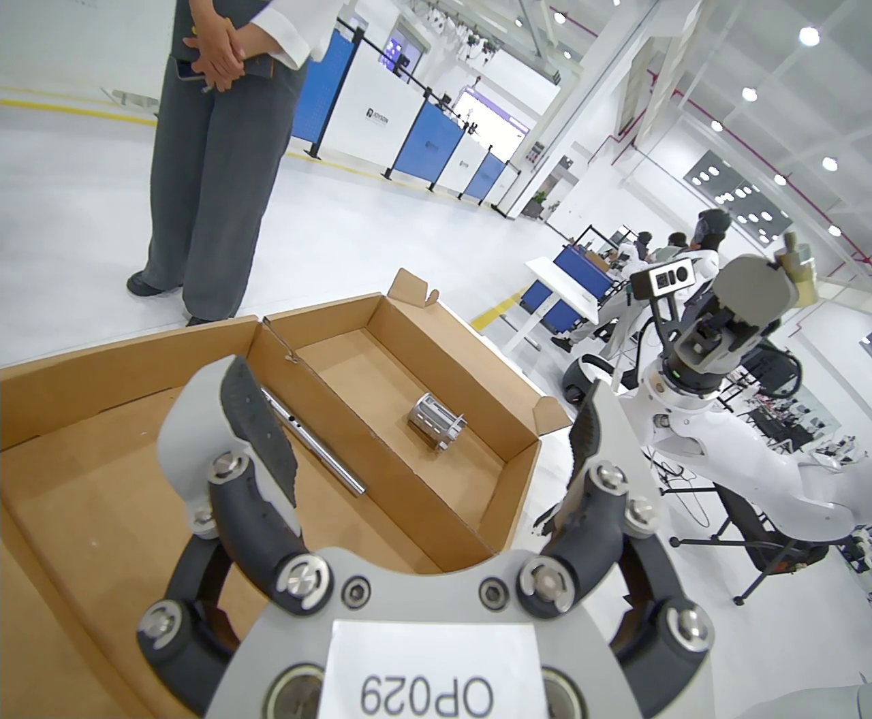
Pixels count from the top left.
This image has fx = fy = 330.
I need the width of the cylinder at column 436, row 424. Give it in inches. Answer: Roughly 1.7 in.
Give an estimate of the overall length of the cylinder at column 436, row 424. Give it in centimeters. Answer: 6.6 cm end to end.
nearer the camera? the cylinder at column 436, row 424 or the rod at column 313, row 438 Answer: The rod.
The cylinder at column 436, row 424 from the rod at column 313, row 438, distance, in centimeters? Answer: That's roughly 14.6 cm.
